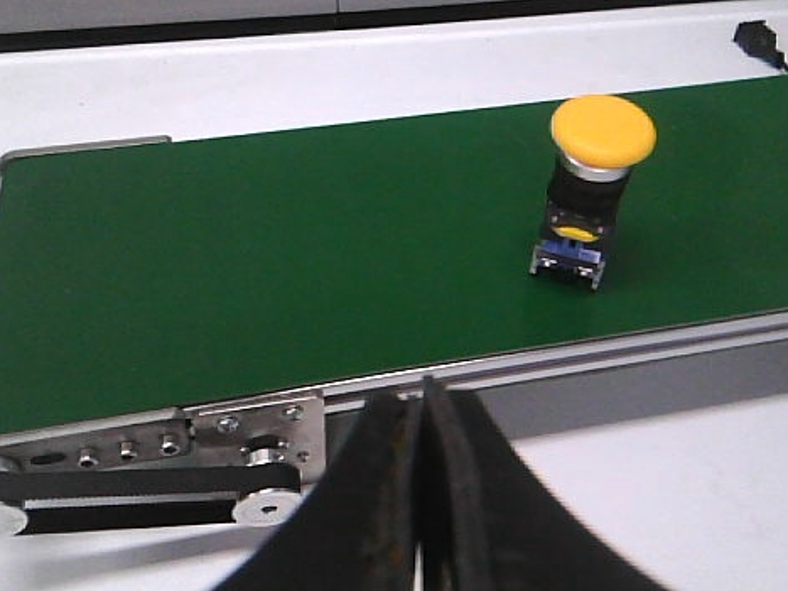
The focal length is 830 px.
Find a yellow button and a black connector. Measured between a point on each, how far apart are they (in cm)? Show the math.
Yellow button: at (604, 132), depth ≈ 29.9 cm
Black connector: at (755, 36), depth ≈ 57.7 cm
Offset across the image ≈ 19.8 cm
Depth offset = 57.7 − 29.9 = 27.8 cm
Straight-line distance = √(offset across the image² + depth offset²) = √(19.8² + 27.8²) = 34.1 cm
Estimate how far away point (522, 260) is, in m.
0.359
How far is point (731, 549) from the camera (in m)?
0.350
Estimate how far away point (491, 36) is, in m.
0.587
